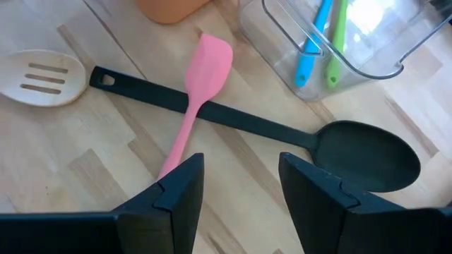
[request] In top-left-origin pixel coordinates, is the y of the black spoon @ (x=282, y=134) minus the y of the pink spatula @ (x=201, y=85) positive or negative?
[reply] positive
[request] Suppose a coordinate system puts the black spoon @ (x=282, y=134) at a higher x than the pink spatula @ (x=201, y=85). Toward which image side, right or left, does x increase?
[reply] right
[request] If this photo were flipped horizontally, left to right, would the pink spatula @ (x=201, y=85) be on the left or right side of the black spoon @ (x=282, y=134)?
[reply] right
